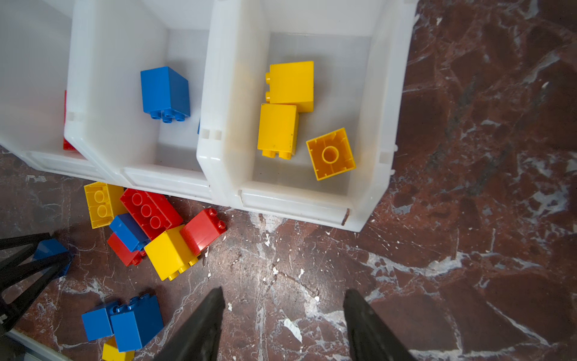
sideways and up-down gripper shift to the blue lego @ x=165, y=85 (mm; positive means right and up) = [-110, 76]
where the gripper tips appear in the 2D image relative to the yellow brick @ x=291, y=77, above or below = below
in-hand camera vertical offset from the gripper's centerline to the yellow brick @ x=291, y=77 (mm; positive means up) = 84
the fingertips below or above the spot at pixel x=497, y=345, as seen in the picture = above
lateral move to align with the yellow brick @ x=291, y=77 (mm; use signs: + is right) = 11
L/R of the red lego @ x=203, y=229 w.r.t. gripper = left
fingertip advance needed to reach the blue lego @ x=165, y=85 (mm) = 156
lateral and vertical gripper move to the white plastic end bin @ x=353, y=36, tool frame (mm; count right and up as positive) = [73, 116]
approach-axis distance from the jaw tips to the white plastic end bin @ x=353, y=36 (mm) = 173
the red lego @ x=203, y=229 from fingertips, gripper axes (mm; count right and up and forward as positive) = [-81, -54, 112]
